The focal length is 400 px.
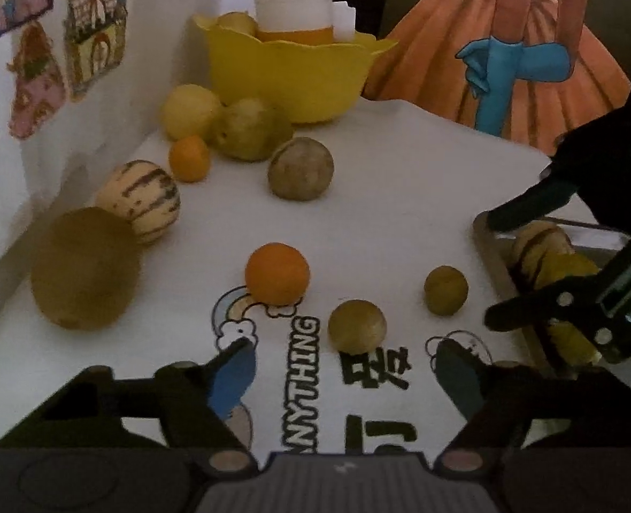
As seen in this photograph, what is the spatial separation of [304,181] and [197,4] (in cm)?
27.0

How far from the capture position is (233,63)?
1.115ft

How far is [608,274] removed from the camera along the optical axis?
0.129 metres

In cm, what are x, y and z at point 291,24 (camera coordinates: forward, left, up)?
(33.9, 2.7, 22.5)

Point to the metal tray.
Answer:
(487,236)

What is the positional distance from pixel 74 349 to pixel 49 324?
23 millimetres

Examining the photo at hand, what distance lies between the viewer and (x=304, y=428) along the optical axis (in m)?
0.159

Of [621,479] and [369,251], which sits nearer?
[621,479]

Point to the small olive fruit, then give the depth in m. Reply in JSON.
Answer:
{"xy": [357, 326], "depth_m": 0.184}

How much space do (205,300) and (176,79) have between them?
0.920 feet

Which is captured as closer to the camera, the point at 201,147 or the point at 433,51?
the point at 201,147

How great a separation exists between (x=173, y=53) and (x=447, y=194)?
0.993ft

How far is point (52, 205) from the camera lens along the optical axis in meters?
0.200

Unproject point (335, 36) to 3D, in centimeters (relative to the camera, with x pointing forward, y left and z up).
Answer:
(40.5, -1.9, 25.1)

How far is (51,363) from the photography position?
15.4 cm

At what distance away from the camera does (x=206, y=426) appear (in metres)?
0.075

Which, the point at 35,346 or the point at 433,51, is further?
the point at 433,51

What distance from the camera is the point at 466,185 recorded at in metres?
0.366

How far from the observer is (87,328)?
6.46 inches
